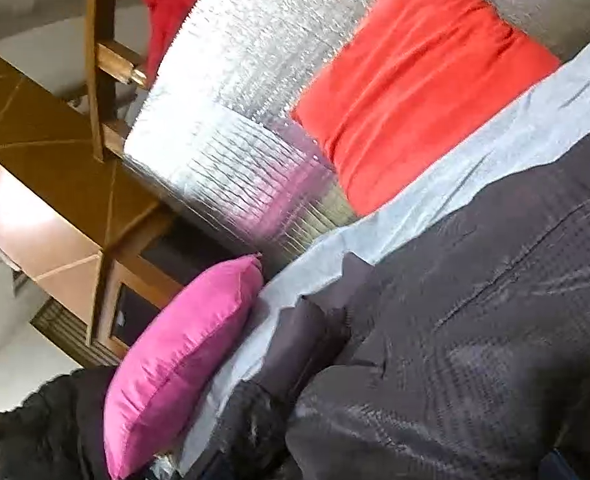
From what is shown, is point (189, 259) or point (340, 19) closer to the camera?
point (340, 19)

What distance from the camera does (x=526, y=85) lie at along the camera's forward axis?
416 mm

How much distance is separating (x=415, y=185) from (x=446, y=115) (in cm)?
13.5

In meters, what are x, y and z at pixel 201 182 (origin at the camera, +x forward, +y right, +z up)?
(0.937, -0.224, 0.142)

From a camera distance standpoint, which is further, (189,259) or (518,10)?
(189,259)

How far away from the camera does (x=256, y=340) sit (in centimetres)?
47.9

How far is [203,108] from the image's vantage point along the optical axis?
83.5cm

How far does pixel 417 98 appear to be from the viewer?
0.513 metres

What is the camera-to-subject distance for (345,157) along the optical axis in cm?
61.1

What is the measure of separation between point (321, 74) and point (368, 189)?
26.2 cm

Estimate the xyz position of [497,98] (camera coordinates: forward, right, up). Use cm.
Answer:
(43.3, 23.6, 18.9)

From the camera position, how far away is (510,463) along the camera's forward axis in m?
0.090

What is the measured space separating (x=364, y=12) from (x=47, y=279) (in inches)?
41.64

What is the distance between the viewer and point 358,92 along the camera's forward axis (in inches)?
23.71

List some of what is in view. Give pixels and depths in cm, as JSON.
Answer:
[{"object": "red pillow", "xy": [421, 75], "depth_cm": 51.6}, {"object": "pink pillow", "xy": [181, 367], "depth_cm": 50.4}]

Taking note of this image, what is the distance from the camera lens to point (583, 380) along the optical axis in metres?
0.090

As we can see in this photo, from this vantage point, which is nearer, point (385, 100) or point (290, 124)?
point (385, 100)

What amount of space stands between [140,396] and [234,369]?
153 mm
